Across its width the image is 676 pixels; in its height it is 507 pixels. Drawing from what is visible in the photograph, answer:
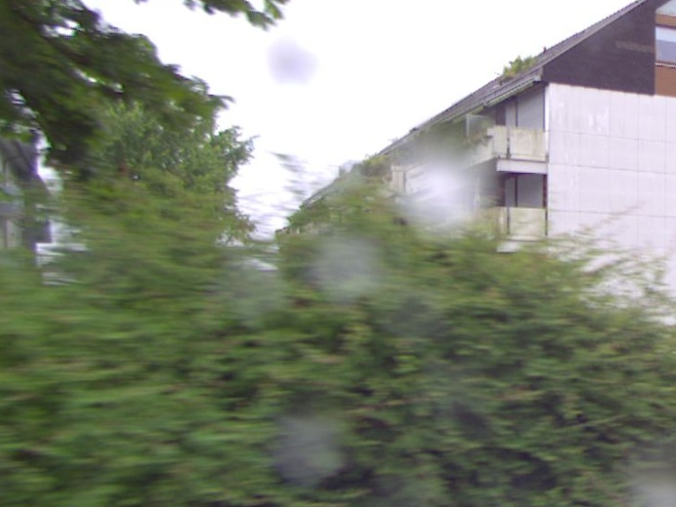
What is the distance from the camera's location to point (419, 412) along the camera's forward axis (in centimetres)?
375

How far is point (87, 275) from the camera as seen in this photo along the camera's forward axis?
3568mm

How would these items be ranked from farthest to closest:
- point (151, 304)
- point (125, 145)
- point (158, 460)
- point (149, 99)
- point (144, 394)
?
1. point (125, 145)
2. point (149, 99)
3. point (151, 304)
4. point (144, 394)
5. point (158, 460)

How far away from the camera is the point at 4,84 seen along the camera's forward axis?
683 cm

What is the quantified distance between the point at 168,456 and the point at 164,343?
46cm

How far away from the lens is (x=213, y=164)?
57462mm

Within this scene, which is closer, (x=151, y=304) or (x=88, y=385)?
(x=88, y=385)

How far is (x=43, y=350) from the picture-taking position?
11.1 feet

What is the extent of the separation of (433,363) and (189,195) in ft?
166

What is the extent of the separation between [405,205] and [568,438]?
151 ft

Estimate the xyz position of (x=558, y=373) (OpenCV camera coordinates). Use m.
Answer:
(0.89, 0.47, 3.84)

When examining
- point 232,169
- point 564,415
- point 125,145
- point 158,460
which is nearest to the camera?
point 158,460

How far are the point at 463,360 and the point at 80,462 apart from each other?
1.44m

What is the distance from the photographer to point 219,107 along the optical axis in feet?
26.5

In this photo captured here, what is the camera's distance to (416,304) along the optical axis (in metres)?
29.7

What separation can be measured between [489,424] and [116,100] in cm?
408

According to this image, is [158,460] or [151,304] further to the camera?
[151,304]

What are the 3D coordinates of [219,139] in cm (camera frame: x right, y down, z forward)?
(-659, -636, 6114)

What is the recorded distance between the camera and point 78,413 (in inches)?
125

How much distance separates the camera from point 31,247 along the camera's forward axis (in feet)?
13.5

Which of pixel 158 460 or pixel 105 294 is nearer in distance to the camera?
pixel 158 460

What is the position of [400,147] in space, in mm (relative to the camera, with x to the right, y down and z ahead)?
(3233, -5097, 49745)

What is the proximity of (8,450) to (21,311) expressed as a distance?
1.41ft
